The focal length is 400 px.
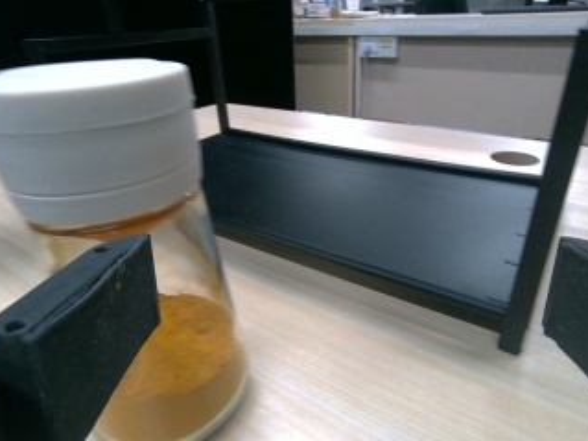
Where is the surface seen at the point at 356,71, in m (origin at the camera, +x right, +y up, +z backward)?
(0.275, 0.651, -1.735)

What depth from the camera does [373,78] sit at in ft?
5.62

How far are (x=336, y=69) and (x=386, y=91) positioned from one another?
0.827 feet

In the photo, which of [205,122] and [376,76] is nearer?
[205,122]

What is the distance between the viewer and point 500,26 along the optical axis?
53.50 inches

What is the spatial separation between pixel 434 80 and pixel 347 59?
1.279 feet

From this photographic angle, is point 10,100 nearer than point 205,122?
Yes

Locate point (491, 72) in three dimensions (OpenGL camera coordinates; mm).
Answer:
(733, 548, -1452)

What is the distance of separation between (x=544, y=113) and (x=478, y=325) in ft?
5.09

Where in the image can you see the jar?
(192, 353)

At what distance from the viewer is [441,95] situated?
1.59 metres

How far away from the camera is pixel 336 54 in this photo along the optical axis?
1.75 metres

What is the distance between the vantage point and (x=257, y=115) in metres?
0.68

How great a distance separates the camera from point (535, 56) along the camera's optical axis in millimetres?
1353

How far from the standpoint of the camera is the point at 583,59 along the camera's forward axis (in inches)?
3.69

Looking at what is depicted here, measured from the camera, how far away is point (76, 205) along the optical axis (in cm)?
8.7

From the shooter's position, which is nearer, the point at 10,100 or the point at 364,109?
the point at 10,100

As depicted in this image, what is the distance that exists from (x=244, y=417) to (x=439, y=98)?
5.483 feet
